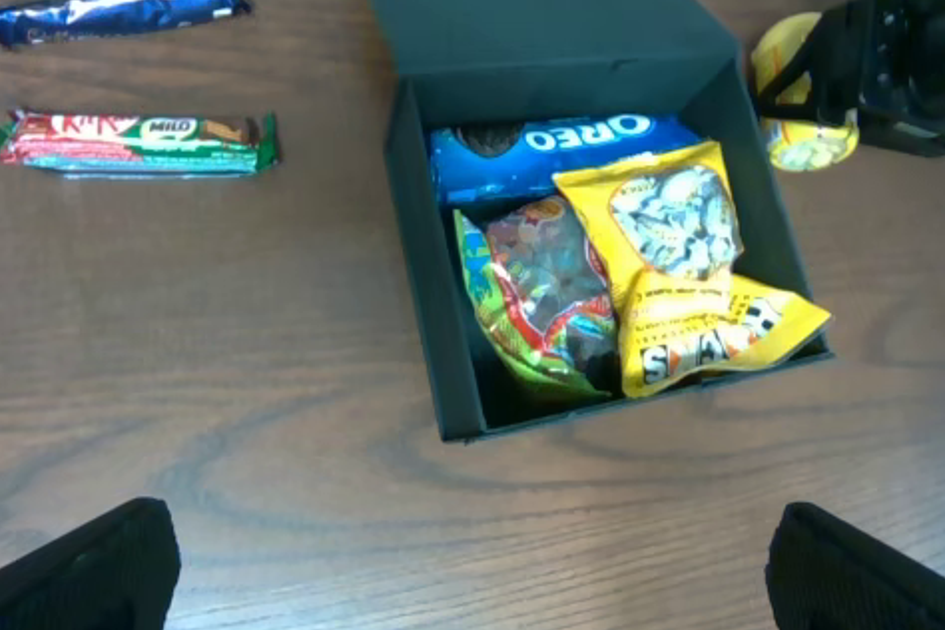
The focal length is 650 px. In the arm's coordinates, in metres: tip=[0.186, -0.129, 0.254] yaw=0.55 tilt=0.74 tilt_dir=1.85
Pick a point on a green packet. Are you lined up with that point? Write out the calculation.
Green packet: pixel (84, 146)
Where the gripper would land, going straight down: (346, 486)
Error right in the picture ≈ -0.145 m
Error up in the picture ≈ 0.167 m
Picture right, in the arm's axes = (cos(yaw), sin(yaw)) = (cos(0.55), sin(0.55)) = (0.853, 0.523)
Picture up, in the arm's axes = (-sin(yaw), cos(yaw)) = (-0.523, 0.853)
Move = error right × picture right + error up × picture up = -0.145 × (0.853, 0.523) + 0.167 × (-0.523, 0.853) = (-0.211, 0.067) m
Goal = tip + move = (0.186, -0.129) + (-0.211, 0.067) = (-0.025, -0.062) m
Length of the move = √((-0.211)² + 0.067²) = 0.221 m
Lined up (within 0.02 m)? 0.221 ≥ 0.02, so no
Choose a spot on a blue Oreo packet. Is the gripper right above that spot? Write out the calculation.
Blue Oreo packet: pixel (495, 162)
Where the gripper would land, going straight down: (346, 486)
Error right in the picture ≈ 0.068 m
Error up in the picture ≈ 0.174 m
Picture right, in the arm's axes = (cos(yaw), sin(yaw)) = (cos(0.55), sin(0.55)) = (0.853, 0.523)
Picture up, in the arm's axes = (-sin(yaw), cos(yaw)) = (-0.523, 0.853)
Move = error right × picture right + error up × picture up = 0.068 × (0.853, 0.523) + 0.174 × (-0.523, 0.853) = (-0.033, 0.184) m
Goal = tip + move = (0.186, -0.129) + (-0.033, 0.184) = (0.153, 0.055) m
Length of the move = √((-0.033)² + 0.184²) = 0.187 m
Lined up (within 0.02 m)? 0.187 ≥ 0.02, so no
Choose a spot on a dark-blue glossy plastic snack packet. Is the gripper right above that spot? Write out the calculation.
Dark-blue glossy plastic snack packet: pixel (150, 4)
Where the gripper would land, going straight down: (346, 486)
Error right in the picture ≈ -0.124 m
Error up in the picture ≈ 0.258 m
Picture right, in the arm's axes = (cos(yaw), sin(yaw)) = (cos(0.55), sin(0.55)) = (0.853, 0.523)
Picture up, in the arm's axes = (-sin(yaw), cos(yaw)) = (-0.523, 0.853)
Move = error right × picture right + error up × picture up = -0.124 × (0.853, 0.523) + 0.258 × (-0.523, 0.853) = (-0.241, 0.155) m
Goal = tip + move = (0.186, -0.129) + (-0.241, 0.155) = (-0.055, 0.026) m
Length of the move = √((-0.241)² + 0.155²) = 0.287 m
Lined up (within 0.02 m)? 0.287 ≥ 0.02, so no
